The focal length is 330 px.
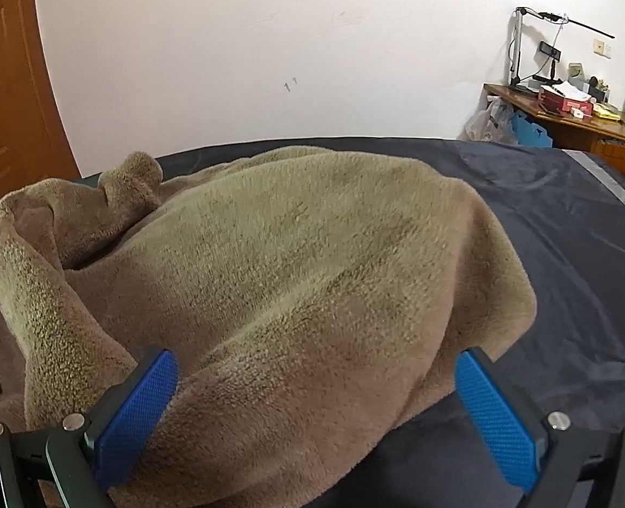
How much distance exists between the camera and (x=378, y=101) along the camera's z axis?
141.4 cm

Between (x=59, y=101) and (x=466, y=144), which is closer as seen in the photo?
(x=466, y=144)

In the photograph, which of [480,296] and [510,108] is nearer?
[480,296]

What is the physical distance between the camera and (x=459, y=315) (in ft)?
0.50

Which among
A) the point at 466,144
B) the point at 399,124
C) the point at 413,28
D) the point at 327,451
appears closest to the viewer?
the point at 327,451

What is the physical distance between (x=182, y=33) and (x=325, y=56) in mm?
666

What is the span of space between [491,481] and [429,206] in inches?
5.45

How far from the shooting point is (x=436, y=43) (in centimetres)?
121.8

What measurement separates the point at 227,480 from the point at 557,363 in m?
0.19

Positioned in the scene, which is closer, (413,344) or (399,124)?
(413,344)

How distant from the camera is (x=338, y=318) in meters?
0.12

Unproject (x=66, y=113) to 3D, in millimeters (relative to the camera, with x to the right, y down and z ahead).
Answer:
(-1370, -787, 1358)

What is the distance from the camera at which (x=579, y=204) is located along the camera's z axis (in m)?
0.28

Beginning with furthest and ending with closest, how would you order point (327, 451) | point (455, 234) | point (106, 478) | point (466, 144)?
point (466, 144), point (455, 234), point (327, 451), point (106, 478)

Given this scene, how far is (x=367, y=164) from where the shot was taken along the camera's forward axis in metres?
0.18

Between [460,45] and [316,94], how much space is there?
729mm

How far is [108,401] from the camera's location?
7.3 centimetres

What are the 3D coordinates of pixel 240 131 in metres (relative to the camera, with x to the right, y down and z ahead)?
(-0.342, -0.586, 1.496)

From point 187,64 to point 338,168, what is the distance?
149.7 centimetres

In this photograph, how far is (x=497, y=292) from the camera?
0.16 meters

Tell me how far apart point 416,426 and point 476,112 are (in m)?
1.69

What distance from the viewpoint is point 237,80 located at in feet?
4.42

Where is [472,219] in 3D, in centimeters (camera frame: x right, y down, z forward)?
(8.7, -1.9, 16.7)
